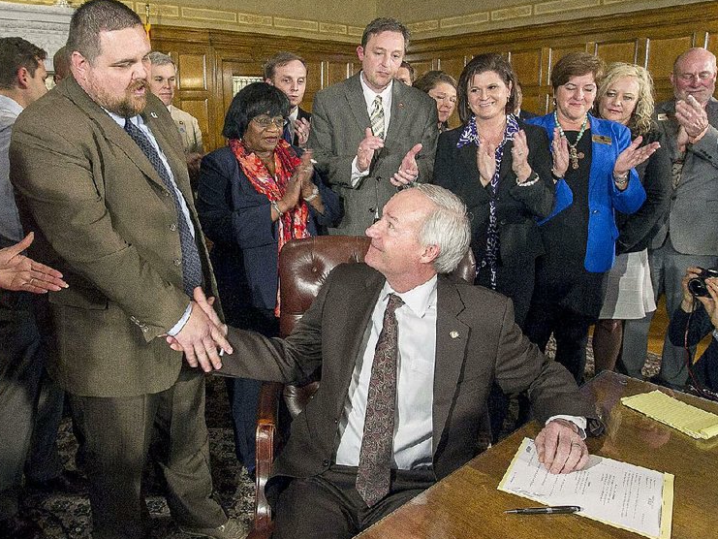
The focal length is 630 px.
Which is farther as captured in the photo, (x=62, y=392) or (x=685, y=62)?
(x=685, y=62)

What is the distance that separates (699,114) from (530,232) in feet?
3.56

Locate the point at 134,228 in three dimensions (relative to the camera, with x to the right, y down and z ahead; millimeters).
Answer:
(-603, -111, 1672)

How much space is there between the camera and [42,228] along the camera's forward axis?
1577 mm

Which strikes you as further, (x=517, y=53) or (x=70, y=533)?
(x=517, y=53)

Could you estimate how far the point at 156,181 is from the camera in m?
1.69

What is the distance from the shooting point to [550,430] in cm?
139

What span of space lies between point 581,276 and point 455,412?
1.41 meters

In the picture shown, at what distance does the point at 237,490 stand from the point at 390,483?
1.18 meters

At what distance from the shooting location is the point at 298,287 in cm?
197

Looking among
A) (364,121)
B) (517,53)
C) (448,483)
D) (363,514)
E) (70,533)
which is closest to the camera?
(448,483)

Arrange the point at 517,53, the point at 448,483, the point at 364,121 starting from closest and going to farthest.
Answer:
the point at 448,483 < the point at 364,121 < the point at 517,53

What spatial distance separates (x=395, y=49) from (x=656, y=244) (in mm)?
1686

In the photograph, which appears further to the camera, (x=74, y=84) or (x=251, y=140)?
(x=251, y=140)

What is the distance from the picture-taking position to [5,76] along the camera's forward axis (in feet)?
7.66

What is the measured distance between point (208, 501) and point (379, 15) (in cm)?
778

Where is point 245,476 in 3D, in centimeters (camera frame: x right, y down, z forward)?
(-48, 87, 264)

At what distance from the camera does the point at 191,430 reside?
2062 millimetres

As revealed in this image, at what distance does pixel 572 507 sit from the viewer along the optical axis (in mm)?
1149

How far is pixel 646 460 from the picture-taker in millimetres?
1341

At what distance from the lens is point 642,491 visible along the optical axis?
1.22 metres

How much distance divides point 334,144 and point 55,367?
1592 mm

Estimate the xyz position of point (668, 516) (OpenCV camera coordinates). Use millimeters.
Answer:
(554, 442, 1136)
